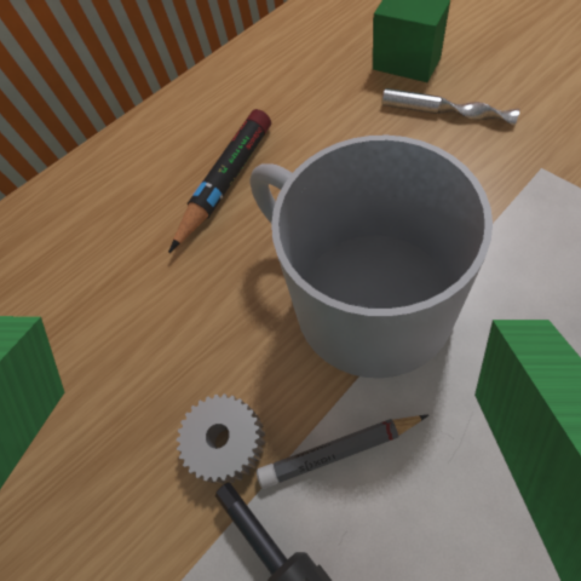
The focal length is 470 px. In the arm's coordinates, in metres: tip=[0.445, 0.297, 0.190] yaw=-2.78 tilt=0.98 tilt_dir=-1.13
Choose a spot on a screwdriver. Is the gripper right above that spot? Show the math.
Screwdriver: pixel (265, 545)
Where the gripper would land if it went straight down: (318, 445)
Error right in the image ~ -0.022 m
Error up in the image ~ -0.044 m
Image right, in the arm's axes = (cos(yaw), sin(yaw)) = (cos(-2.78), sin(-2.78)) = (-0.935, -0.354)
Image up, in the arm's axes = (-sin(yaw), cos(yaw)) = (0.354, -0.935)
Move = error right * image right + error up * image up = -0.022 * (-0.935, -0.354) + (-0.044) * (0.354, -0.935) = (0.005, 0.049) m
Target = tip + move = (0.445, 0.297) + (0.005, 0.049) = (0.450, 0.346) m
Distance to move = sqrt(0.005**2 + 0.049**2) = 0.049 m
Lined up (within 0.02 m)? 0.049 >= 0.02, so no
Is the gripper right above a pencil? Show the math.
Pencil: pixel (334, 450)
Where the gripper would land if it went straight down: (318, 445)
Error right in the image ~ 0.009 m
Error up in the image ~ -0.004 m
Image right, in the arm's axes = (cos(yaw), sin(yaw)) = (cos(-2.78), sin(-2.78)) = (-0.935, -0.354)
Image up, in the arm's axes = (-sin(yaw), cos(yaw)) = (0.354, -0.935)
Move = error right * image right + error up * image up = 0.009 * (-0.935, -0.354) + (-0.004) * (0.354, -0.935) = (-0.010, 0.001) m
Target = tip + move = (0.445, 0.297) + (-0.010, 0.001) = (0.435, 0.298) m
Distance to move = sqrt((-0.010)**2 + 0.001**2) = 0.010 m
Lined up (within 0.02 m)? 0.010 < 0.02, so yes
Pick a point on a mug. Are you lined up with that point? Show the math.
Mug: pixel (377, 248)
Where the gripper would land if it went straight down: (318, 445)
Error right in the image ~ 0.037 m
Error up in the image ~ 0.112 m
Image right, in the arm's axes = (cos(yaw), sin(yaw)) = (cos(-2.78), sin(-2.78)) = (-0.935, -0.354)
Image up, in the arm's axes = (-sin(yaw), cos(yaw)) = (0.354, -0.935)
Move = error right * image right + error up * image up = 0.037 * (-0.935, -0.354) + 0.112 * (0.354, -0.935) = (0.005, -0.118) m
Target = tip + move = (0.445, 0.297) + (0.005, -0.118) = (0.450, 0.179) m
Distance to move = sqrt(0.005**2 + (-0.118)**2) = 0.118 m
Lined up (within 0.02 m)? 0.118 >= 0.02, so no
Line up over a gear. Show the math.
Gear: pixel (207, 432)
Where the gripper would land if it went straight down: (318, 445)
Error right in the image ~ -0.054 m
Error up in the image ~ 0.004 m
Image right, in the arm's axes = (cos(yaw), sin(yaw)) = (cos(-2.78), sin(-2.78)) = (-0.935, -0.354)
Image up, in the arm's axes = (-sin(yaw), cos(yaw)) = (0.354, -0.935)
Move = error right * image right + error up * image up = -0.054 * (-0.935, -0.354) + 0.004 * (0.354, -0.935) = (0.052, 0.015) m
Target = tip + move = (0.445, 0.297) + (0.052, 0.015) = (0.497, 0.312) m
Distance to move = sqrt(0.052**2 + 0.015**2) = 0.054 m
Already lined up (within 0.02 m)? 0.054 >= 0.02, so no
